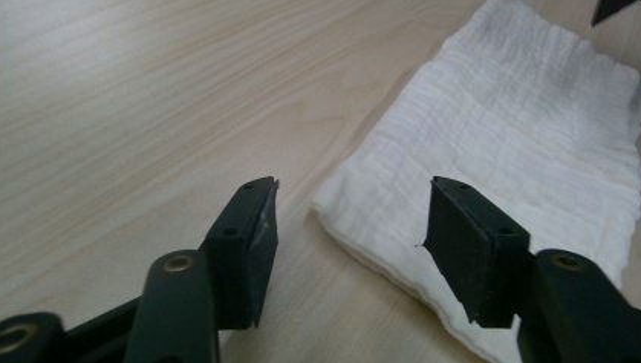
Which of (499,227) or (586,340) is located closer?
(586,340)

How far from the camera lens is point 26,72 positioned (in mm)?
145

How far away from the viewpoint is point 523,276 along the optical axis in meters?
0.067

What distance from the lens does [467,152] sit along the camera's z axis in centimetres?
18.4

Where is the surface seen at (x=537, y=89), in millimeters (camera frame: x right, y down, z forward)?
(155, -65, 234)

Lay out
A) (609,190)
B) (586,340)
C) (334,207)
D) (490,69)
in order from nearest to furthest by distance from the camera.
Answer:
(586,340) < (334,207) < (609,190) < (490,69)

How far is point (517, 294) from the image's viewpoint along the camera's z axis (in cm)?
6.8

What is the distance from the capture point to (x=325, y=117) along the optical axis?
174mm

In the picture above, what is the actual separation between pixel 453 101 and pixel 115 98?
0.599 ft

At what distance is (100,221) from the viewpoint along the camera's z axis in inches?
4.81

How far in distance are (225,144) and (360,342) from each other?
10.0cm

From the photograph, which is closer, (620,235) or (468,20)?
(620,235)

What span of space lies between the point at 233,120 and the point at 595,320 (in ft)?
0.481

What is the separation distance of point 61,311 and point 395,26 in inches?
9.40

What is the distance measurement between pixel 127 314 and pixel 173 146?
9.5 centimetres

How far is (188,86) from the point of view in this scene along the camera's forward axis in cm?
16.3

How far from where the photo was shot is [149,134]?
14.5 cm

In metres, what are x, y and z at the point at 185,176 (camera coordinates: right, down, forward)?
(-0.056, -0.002, 0.139)

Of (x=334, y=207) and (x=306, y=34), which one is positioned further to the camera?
(x=306, y=34)

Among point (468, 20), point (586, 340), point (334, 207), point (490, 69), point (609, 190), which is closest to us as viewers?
point (586, 340)

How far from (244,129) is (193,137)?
0.023 m

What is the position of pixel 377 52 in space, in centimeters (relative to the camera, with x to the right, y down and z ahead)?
(3.6, -8.2, 21.2)

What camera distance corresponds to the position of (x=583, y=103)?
0.239m
